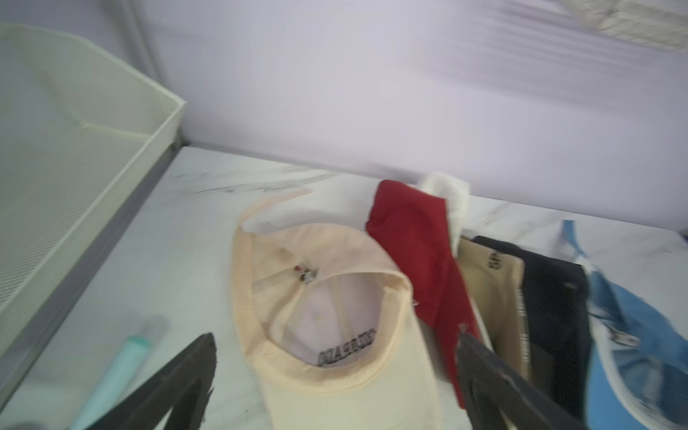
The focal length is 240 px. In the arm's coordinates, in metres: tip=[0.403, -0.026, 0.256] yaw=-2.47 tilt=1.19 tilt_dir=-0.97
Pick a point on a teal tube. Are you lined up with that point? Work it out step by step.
Teal tube: pixel (115, 376)
Going straight down, the gripper lands at: (304, 405)
Error right in the picture ≈ -0.183 m
Error up in the picture ≈ 0.018 m
Picture right, in the arm's axes = (cos(yaw), sin(yaw)) = (cos(-2.47), sin(-2.47)) = (-0.783, -0.622)
Picture up, in the arm's axes = (-sin(yaw), cos(yaw)) = (0.622, -0.783)
Move = error right × picture right + error up × picture up = -0.183 × (-0.783, -0.622) + 0.018 × (0.622, -0.783) = (0.154, 0.100) m
Goal = tip + move = (0.403, -0.026) + (0.154, 0.100) = (0.557, 0.074) m
Length of the move = √(0.154² + 0.100²) = 0.184 m
Lined up (within 0.02 m)? 0.184 ≥ 0.02, so no
